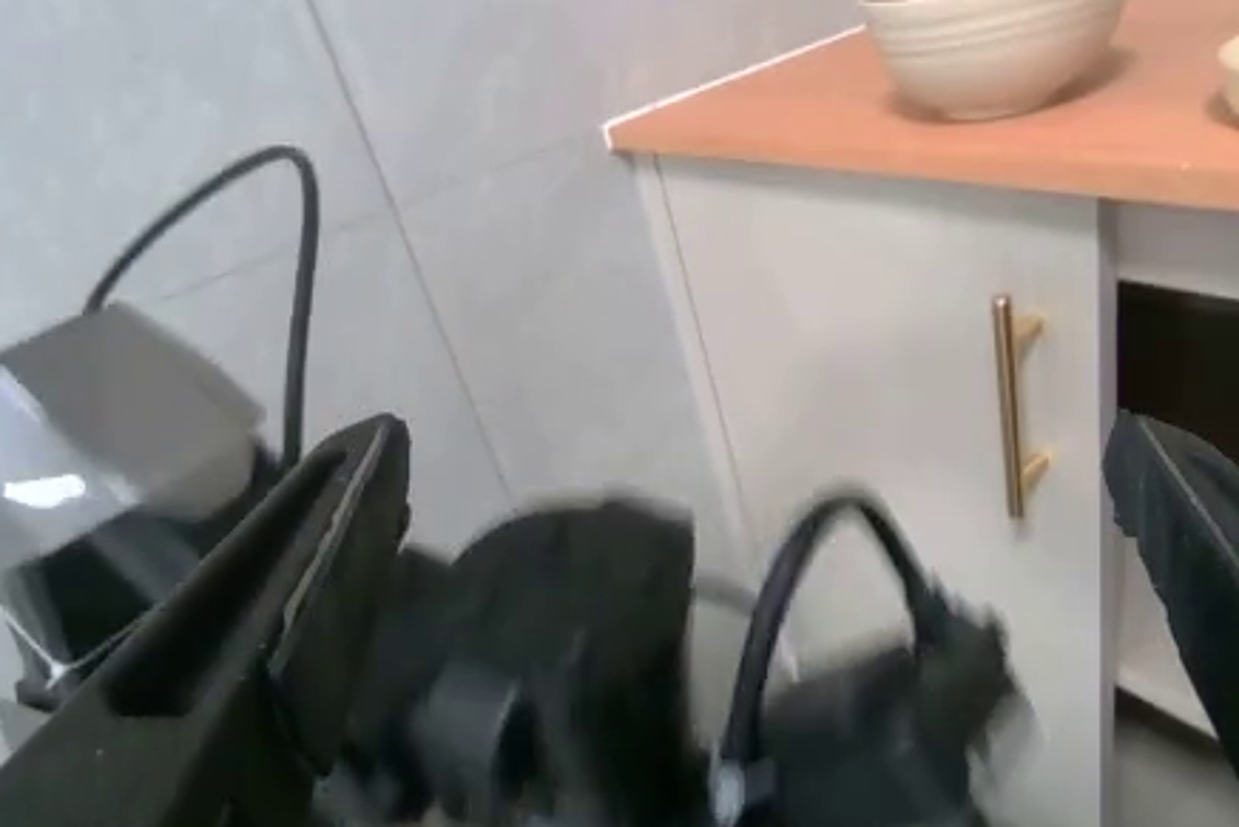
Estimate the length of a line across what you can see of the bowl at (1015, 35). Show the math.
Real size ≈ 12.2 cm
Opposite edges: (870, 35), (1109, 35)
Size in pixels = 1109 - 870 = 239 px
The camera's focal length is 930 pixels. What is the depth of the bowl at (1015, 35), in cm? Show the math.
Distance from the camera = focal length * real size / size in pixels = 930 * 12.2 / 239 = 47.5 cm
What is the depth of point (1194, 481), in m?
0.103
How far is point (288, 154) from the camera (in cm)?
65.1
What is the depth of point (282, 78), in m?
0.642
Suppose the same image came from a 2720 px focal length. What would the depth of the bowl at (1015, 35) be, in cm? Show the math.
Distance from the camera = focal length * real size / size in pixels = 2720 * 12.2 / 239 = 138.8 cm
